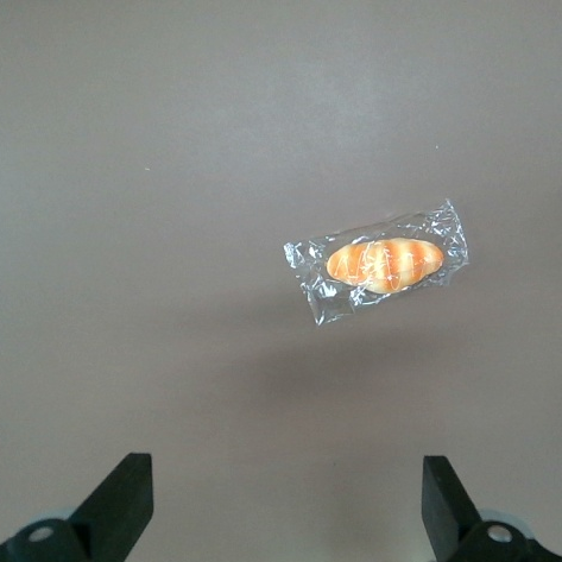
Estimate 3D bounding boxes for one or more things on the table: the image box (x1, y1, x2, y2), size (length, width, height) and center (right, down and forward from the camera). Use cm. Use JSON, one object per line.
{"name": "plastic wrapped bread roll", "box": [284, 201, 468, 324], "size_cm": [20.4, 10.0, 3.0], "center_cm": [11.6, -2.1, 52.9]}

